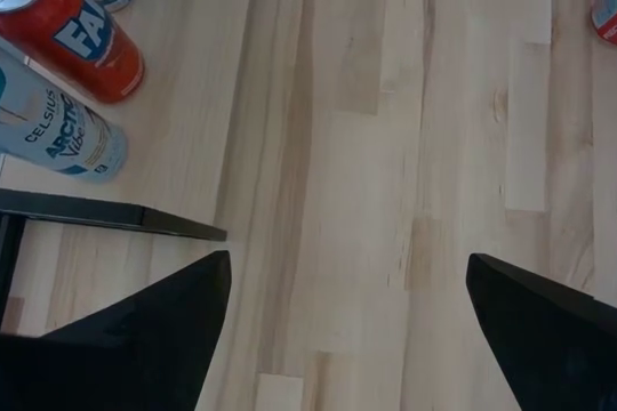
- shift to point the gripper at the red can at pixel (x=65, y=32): left 7.3 inches, up 3.3 inches
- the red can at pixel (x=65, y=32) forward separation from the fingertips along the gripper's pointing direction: 6.9 inches
